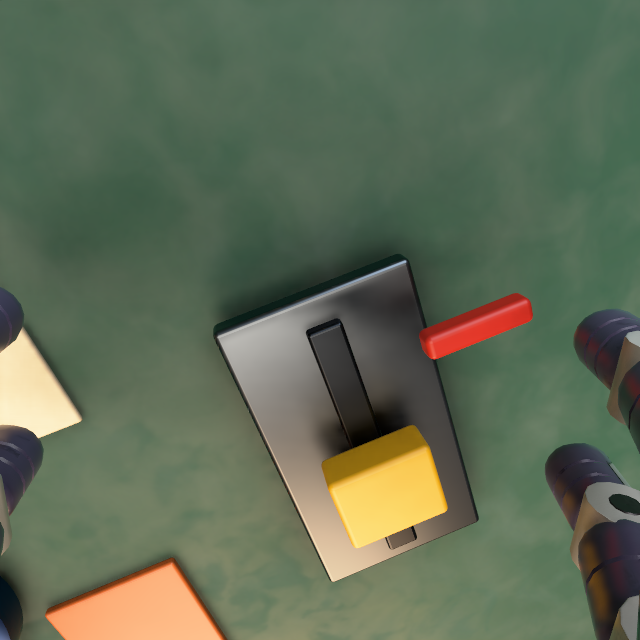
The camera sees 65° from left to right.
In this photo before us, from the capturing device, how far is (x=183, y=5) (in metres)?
0.20

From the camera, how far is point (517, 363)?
0.30 meters

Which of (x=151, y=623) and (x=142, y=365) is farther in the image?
(x=151, y=623)

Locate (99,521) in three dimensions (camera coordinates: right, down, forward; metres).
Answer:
(-0.124, 0.113, 0.281)

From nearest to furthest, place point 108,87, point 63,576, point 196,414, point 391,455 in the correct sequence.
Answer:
point 108,87
point 391,455
point 196,414
point 63,576

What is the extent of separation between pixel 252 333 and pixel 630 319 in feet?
0.50

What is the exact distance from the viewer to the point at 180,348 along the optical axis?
25.3cm

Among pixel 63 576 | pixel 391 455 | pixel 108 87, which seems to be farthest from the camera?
pixel 63 576

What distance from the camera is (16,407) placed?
0.24m

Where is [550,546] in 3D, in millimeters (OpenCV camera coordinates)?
(166, 163, 360)

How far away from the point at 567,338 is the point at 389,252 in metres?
0.13

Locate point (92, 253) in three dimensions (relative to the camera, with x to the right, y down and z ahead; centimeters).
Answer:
(-10.4, -3.0, 22.9)

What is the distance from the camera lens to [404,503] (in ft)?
0.80

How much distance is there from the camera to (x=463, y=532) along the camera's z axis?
0.34 metres

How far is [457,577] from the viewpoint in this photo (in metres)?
0.35

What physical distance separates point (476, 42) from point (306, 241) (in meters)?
0.12

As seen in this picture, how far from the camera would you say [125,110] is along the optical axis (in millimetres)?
211

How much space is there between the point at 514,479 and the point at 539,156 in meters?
0.20

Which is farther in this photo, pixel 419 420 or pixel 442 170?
pixel 419 420

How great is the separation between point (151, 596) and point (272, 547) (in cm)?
7.6

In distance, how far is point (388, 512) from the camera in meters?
0.24

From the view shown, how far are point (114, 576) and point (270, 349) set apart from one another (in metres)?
0.18
